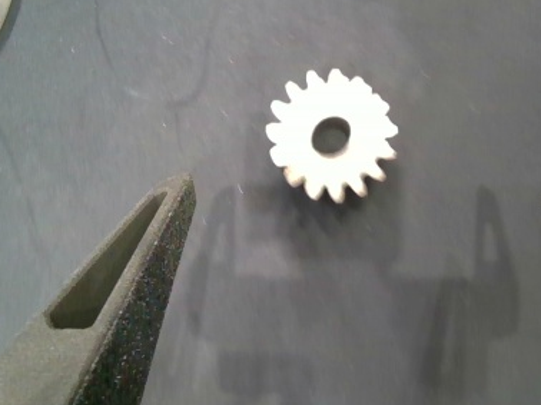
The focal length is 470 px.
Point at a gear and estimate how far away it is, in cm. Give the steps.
Pixel: (338, 105)
Edge pixels: (286, 91), (373, 178)
Span in the image = sqrt((373 - 286)^2 + (178 - 91)^2) = 123 px
Real span: about 4.1 cm
Distance = focal length * real span / span in the image = 470 * 4.1 / 123 = 15.7 cm
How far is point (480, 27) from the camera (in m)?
0.177
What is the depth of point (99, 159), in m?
0.182
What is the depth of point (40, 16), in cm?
17.8
